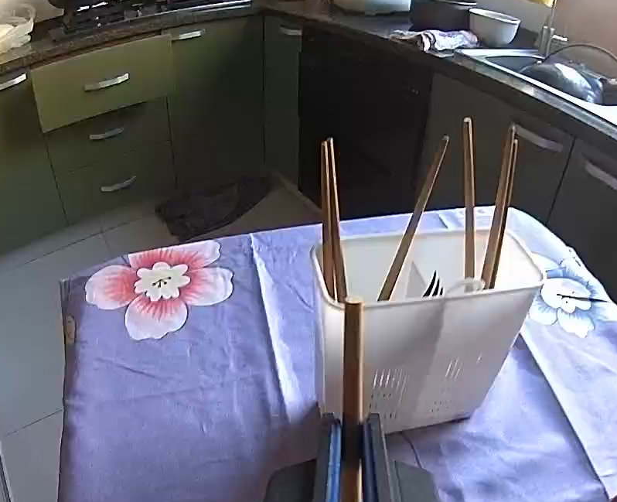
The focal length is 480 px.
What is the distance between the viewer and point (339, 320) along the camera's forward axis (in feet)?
0.85

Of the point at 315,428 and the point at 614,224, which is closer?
the point at 315,428

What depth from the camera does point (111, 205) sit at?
5.801ft

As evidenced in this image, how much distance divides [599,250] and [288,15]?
1.24 m

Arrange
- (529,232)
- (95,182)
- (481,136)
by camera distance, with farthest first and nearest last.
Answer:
(95,182), (481,136), (529,232)

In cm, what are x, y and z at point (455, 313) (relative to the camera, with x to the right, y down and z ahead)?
(8.7, 3.6, 27.1)

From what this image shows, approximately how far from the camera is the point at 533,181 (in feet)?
3.01

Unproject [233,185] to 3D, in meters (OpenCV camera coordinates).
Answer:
(-0.327, -0.288, 2.039)

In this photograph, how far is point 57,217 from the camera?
1.65 metres

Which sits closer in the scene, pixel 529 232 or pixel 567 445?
pixel 567 445

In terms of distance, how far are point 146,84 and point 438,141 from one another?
0.97 m

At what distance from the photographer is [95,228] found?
5.946ft

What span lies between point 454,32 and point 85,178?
1.34 meters

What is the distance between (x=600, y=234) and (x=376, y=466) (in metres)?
0.91

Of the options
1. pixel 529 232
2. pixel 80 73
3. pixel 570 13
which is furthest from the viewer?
pixel 80 73

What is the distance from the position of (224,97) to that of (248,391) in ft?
5.16

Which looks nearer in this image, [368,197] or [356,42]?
[356,42]

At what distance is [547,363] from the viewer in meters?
0.42

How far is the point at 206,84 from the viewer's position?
5.552ft

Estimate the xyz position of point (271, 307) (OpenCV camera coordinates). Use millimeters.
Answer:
(-37, 56, 474)

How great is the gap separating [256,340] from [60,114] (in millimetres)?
1300

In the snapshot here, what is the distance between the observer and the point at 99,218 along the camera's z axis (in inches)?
71.11

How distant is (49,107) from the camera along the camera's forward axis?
4.311 ft
